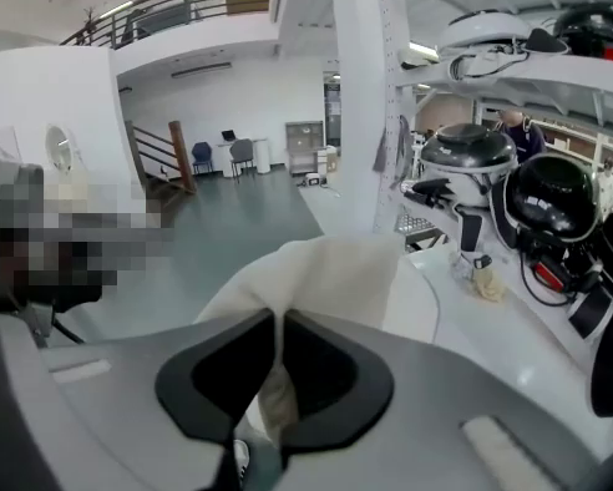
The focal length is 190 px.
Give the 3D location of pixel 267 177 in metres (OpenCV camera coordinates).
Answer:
(-0.737, -1.293, 3.378)

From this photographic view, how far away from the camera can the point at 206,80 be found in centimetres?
244.5

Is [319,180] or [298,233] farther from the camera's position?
[319,180]

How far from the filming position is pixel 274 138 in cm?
354.9

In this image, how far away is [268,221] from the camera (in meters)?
2.005

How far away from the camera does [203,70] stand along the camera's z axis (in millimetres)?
2189

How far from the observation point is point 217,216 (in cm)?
211.7

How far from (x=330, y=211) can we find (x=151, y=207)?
7.618 ft

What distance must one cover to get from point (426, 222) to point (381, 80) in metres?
0.964

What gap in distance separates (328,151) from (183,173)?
9.596 ft

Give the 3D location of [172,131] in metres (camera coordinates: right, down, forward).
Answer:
(-2.027, -1.710, 2.116)

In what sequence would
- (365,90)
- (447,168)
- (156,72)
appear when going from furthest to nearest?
(156,72) → (365,90) → (447,168)

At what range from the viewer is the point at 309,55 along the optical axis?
2685 mm

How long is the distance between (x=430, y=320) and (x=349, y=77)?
0.943m

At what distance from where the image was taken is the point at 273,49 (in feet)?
7.719

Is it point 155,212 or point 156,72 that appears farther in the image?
point 156,72

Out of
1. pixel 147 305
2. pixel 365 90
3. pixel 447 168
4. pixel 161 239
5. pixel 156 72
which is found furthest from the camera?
pixel 156 72

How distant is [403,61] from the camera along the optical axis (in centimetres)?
37.1

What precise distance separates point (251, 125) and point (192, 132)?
4.059 ft

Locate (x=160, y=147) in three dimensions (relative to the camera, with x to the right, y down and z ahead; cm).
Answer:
(-268.6, -175.8, 256.2)

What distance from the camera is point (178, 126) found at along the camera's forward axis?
2.155 meters

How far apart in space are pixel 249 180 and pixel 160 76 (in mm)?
2837

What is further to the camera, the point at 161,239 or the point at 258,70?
the point at 258,70
